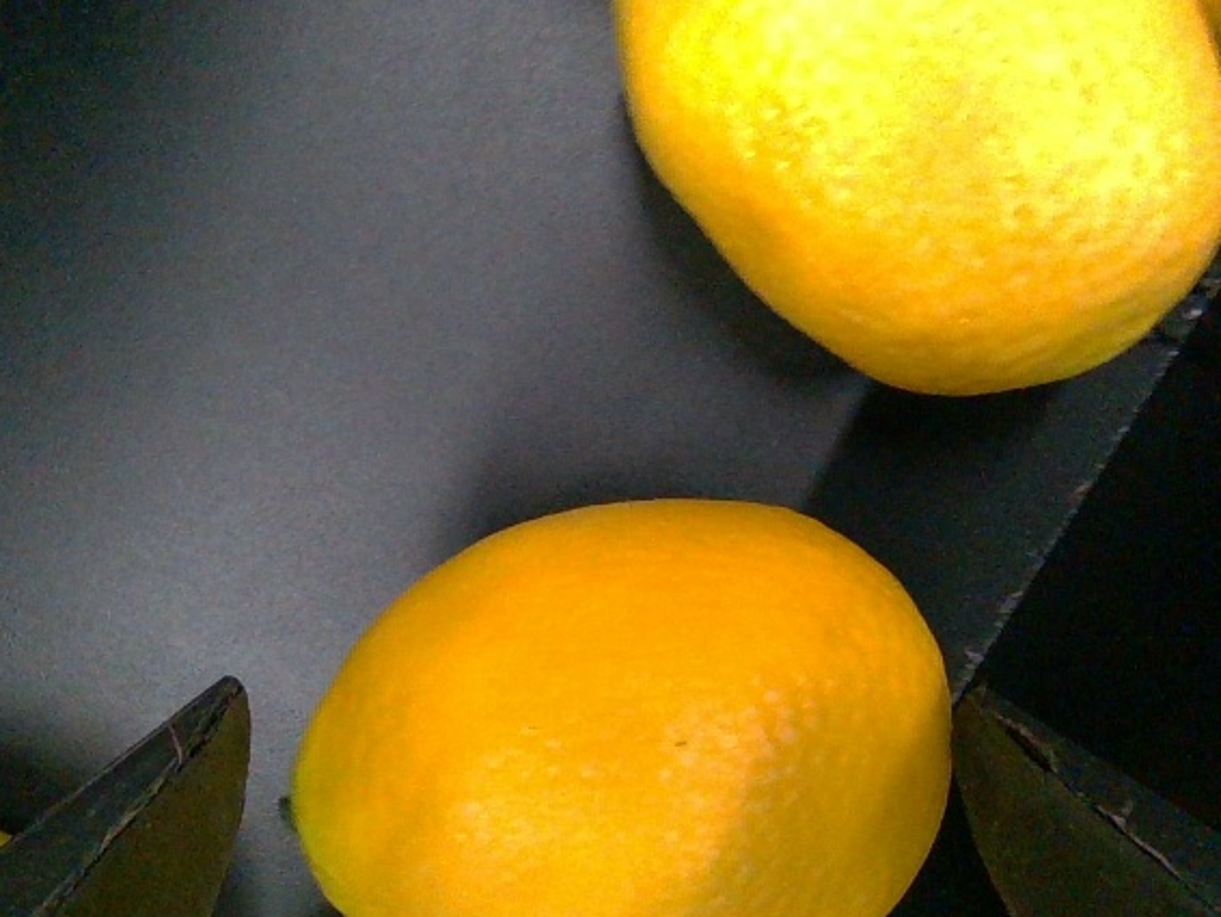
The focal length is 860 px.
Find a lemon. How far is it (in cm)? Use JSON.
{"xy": [630, 754], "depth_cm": 8.7}
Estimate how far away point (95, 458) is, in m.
0.147
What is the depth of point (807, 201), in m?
0.093
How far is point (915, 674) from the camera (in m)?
0.098
